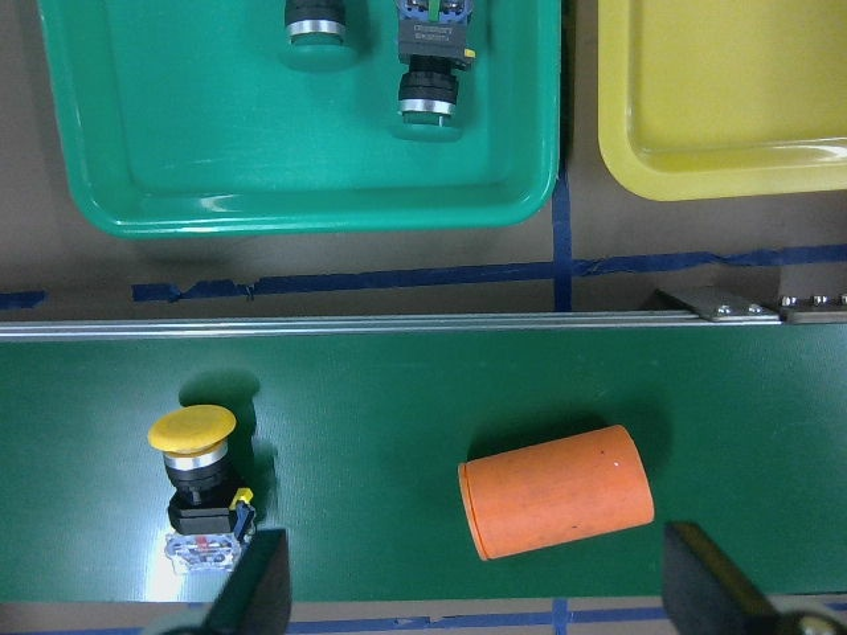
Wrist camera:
If the hand keeps moving straight where it points, how far until the fingertips are level with the plain orange cylinder at x=545, y=495? (Unit: millimeters) Use a full sentence.
=> For the fingertips to be even with the plain orange cylinder at x=545, y=495, the arm must advance 113 millimetres.
Tell me the distance from the viewpoint to the yellow-capped button at x=187, y=430. (Unit: millimeters) Use a full sentence.
=> The depth of the yellow-capped button at x=187, y=430 is 285 millimetres.
What left-right shift would put the TCP in line with the plain orange cylinder at x=545, y=495? (Unit: millimeters) Use a full sentence.
=> The side-to-side move that centers the gripper on the plain orange cylinder at x=545, y=495 is 41 millimetres to the right.
How far across, left or right, is the yellow-capped button at x=187, y=430 from the jaws? (Unit: millimeters) Use a full sentence.
=> The left-right offset of the yellow-capped button at x=187, y=430 with respect to the end effector is 123 millimetres to the left.
